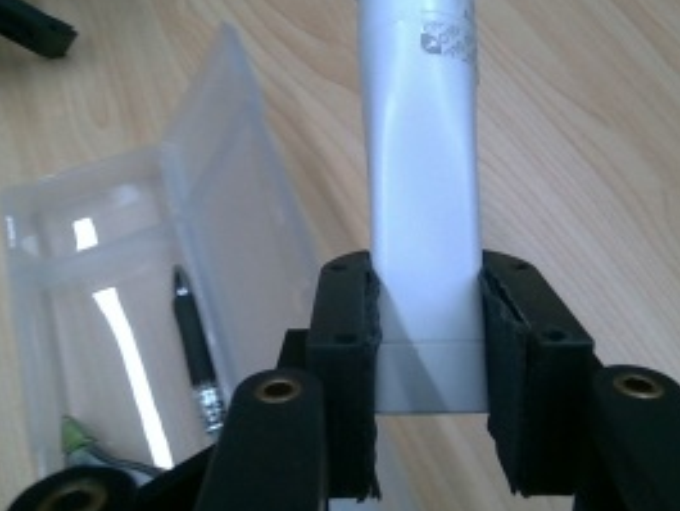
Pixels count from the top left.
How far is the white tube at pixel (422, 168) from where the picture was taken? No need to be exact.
10 centimetres
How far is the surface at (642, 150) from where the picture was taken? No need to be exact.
26 centimetres
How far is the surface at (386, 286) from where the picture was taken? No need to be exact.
10 centimetres
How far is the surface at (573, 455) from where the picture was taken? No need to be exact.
8 centimetres
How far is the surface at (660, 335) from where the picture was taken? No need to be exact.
23 centimetres
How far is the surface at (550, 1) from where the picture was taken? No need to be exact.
31 centimetres
